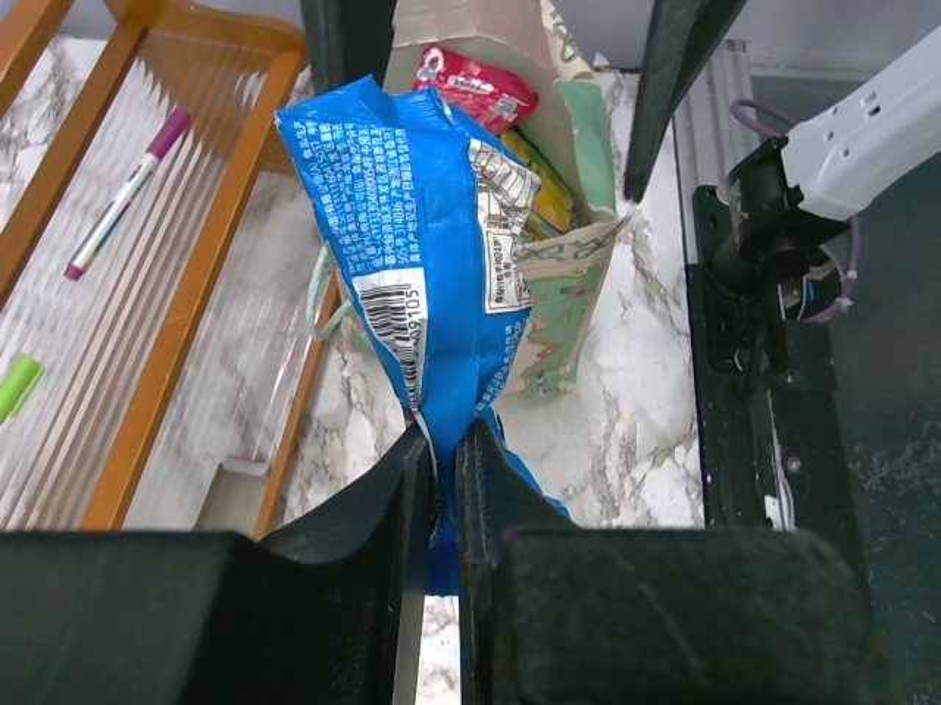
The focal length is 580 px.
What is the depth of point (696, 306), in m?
0.537
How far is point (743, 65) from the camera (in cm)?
64.6
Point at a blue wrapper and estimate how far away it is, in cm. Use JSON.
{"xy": [422, 199], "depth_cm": 11.3}
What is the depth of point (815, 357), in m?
0.523
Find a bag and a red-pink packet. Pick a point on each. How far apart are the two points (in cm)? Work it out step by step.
Bag: pixel (515, 35), depth ≈ 38.3 cm
Red-pink packet: pixel (491, 94), depth ≈ 40.3 cm
Gap in the image plane ≈ 3.4 cm
Depth gap = 40.3 − 38.3 = 2.0 cm
Straight-line distance = √(gap in the image plane² + depth gap²) = √(3.4² + 2.0²) = 3.9 cm
